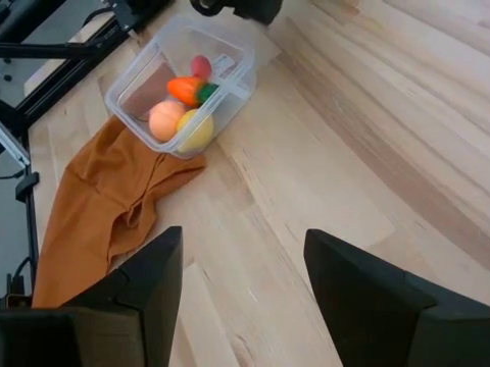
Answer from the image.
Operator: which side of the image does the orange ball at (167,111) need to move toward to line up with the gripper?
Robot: Right
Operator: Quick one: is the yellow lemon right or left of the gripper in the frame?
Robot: Left
